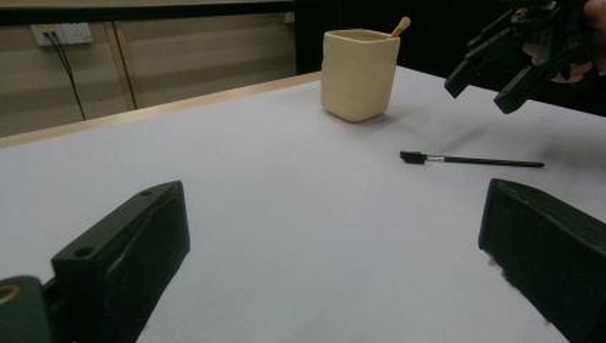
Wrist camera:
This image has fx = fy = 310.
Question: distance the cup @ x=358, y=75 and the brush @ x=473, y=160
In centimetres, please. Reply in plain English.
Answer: The straight-line distance between the cup @ x=358, y=75 and the brush @ x=473, y=160 is 17.3 centimetres.

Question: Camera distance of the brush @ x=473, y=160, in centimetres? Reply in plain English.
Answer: The brush @ x=473, y=160 appears at a camera distance of 35.7 centimetres.

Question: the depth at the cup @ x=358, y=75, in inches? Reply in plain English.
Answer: The cup @ x=358, y=75 sits 15.6 inches from the camera.

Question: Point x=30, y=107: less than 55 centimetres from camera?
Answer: No.

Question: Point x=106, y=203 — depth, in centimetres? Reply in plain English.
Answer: The camera sees point x=106, y=203 at a depth of 27.4 centimetres.

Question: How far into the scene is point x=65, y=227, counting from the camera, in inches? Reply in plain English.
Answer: Measured from the camera, point x=65, y=227 is 9.7 inches away.

